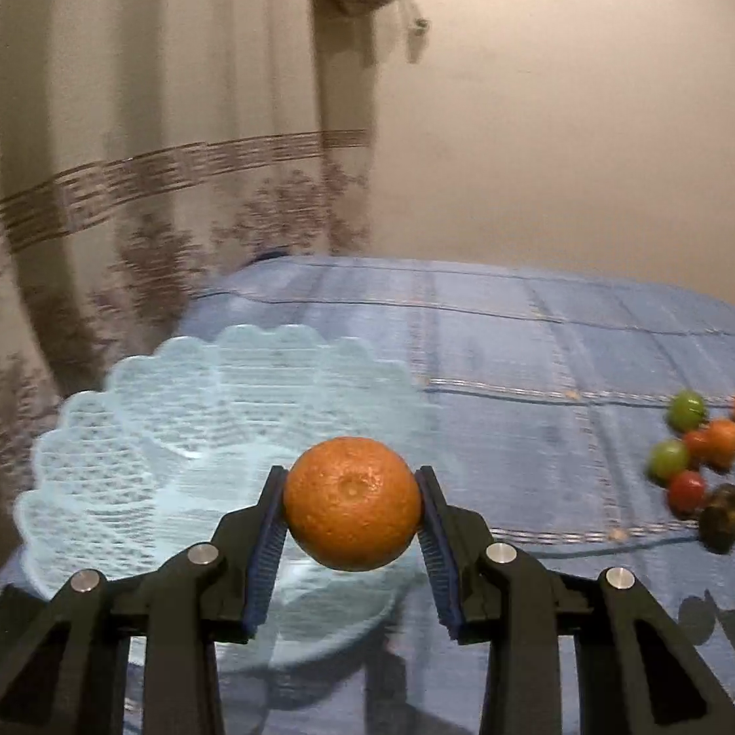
toward the blue checked cloth at (551, 378), the camera-relative depth direction for the orange at (351, 493): farther
With the orange at (351, 493) as the reference, the blue checked cloth at (551, 378) lies to the right in the picture.
The orange at (351, 493) is placed, relative to the green fruit at (689, 411), to the left in this shot.
The vertical direction in the picture that takes the orange at (351, 493) to the blue checked cloth at (551, 378) is up.
toward the orange at (351, 493), the camera-relative depth direction for the green fruit at (689, 411): closer
